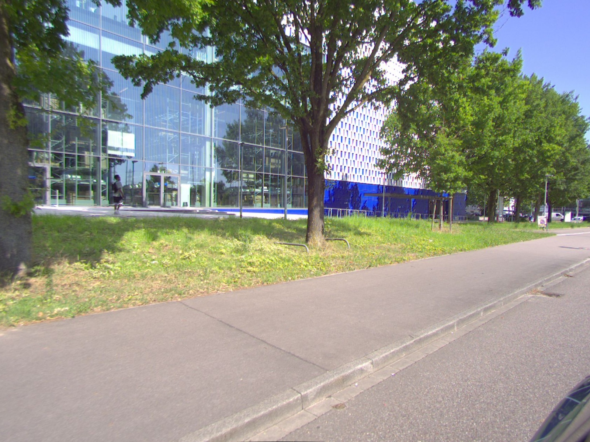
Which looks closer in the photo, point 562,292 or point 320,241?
point 562,292

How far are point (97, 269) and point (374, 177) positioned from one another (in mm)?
40492

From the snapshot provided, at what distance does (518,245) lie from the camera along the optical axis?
15.8 meters

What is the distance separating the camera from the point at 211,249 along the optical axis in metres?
9.46

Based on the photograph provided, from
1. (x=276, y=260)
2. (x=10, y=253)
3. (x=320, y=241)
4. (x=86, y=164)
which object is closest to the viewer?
(x=10, y=253)

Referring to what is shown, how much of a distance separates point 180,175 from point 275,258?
62.4 ft

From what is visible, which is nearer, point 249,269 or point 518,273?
point 249,269

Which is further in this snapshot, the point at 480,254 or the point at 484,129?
the point at 484,129

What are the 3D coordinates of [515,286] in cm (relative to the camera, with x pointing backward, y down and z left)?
(-743, 125, -437)

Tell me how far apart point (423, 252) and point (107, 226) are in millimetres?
9640

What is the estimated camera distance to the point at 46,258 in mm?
7313

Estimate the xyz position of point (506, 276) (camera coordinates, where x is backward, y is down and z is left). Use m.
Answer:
(-8.56, 1.21, -4.82)

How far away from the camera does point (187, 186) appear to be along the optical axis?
1035 inches

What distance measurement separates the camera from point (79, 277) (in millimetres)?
6174

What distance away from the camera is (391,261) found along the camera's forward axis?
966 centimetres

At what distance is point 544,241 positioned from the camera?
18.4 meters

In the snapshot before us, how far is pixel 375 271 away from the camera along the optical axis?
832cm

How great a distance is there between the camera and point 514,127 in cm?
2578

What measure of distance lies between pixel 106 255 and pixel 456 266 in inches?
336

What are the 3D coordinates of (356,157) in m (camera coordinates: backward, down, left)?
(-41.61, -6.98, -6.92)

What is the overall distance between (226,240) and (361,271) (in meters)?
4.28

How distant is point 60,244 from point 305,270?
231 inches

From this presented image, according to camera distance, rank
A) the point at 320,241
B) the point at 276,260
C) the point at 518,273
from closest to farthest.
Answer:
the point at 276,260 → the point at 518,273 → the point at 320,241
